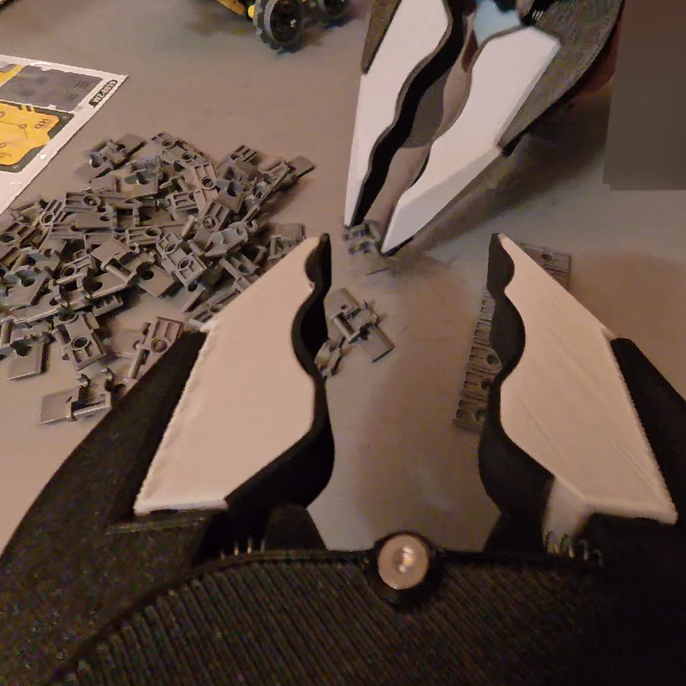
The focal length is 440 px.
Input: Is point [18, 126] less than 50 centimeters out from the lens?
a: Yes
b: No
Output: a
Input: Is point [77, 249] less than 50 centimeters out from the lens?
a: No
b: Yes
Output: b
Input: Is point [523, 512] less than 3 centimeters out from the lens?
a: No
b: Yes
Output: a
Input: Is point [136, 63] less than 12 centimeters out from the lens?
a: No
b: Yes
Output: a
